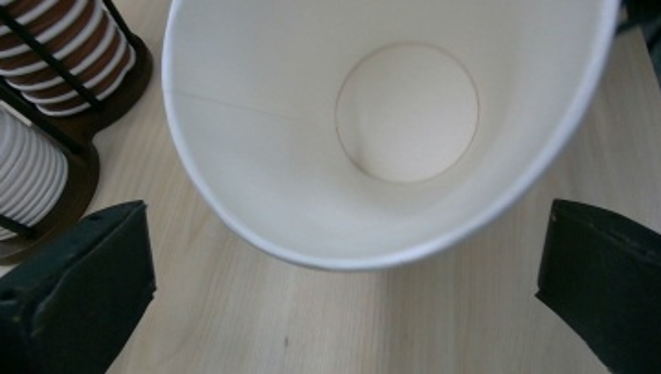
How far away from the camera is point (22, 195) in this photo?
0.757ft

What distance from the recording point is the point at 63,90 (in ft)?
0.881

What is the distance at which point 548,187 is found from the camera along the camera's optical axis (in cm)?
21.4

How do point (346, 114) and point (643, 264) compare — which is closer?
point (643, 264)

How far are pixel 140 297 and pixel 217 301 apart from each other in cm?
14.3

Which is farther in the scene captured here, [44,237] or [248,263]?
[44,237]

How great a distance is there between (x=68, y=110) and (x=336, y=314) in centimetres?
24.5

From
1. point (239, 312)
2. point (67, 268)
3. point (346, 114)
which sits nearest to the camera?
point (67, 268)

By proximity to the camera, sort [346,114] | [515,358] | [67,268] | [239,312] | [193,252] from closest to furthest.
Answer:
1. [67,268]
2. [346,114]
3. [515,358]
4. [239,312]
5. [193,252]

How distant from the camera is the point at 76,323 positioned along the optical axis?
0.199ft

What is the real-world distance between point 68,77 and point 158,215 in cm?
11.4

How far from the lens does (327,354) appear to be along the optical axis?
19.2cm

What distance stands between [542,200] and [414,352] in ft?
0.337

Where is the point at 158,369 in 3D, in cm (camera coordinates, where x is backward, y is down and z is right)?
(-20.2, 9.4, -8.9)

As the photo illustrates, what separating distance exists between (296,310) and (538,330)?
113 mm

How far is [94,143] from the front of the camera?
289 millimetres

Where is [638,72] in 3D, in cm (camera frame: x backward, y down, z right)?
(-23.8, -6.7, 17.9)

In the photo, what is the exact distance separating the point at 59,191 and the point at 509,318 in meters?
0.275

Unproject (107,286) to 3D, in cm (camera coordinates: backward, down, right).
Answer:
(-6.9, 1.8, -4.0)

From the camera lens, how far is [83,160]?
0.269 meters

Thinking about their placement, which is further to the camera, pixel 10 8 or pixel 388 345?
pixel 10 8

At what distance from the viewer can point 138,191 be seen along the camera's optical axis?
10.25 inches

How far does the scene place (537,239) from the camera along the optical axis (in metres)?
0.202
